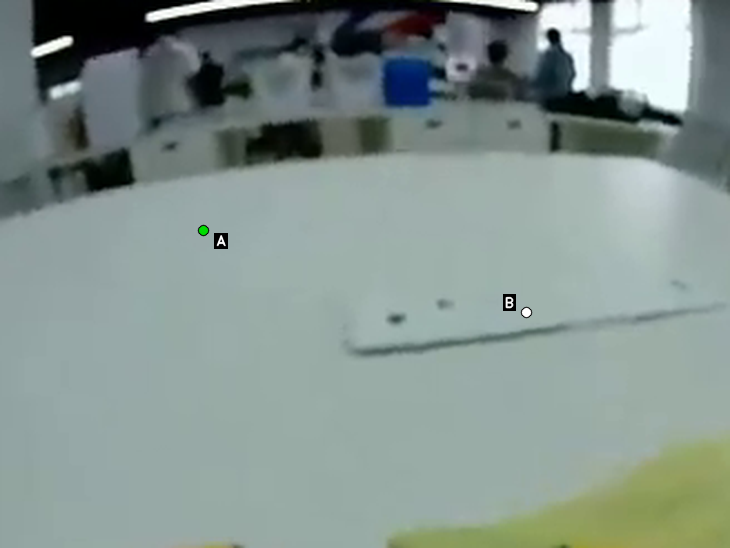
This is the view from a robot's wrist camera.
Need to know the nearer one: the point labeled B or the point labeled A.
Between the point labeled B and the point labeled A, the one that comes first in depth is the point labeled B.
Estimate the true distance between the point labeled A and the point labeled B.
The distance of the point labeled A from the point labeled B is about 33.6 centimeters.
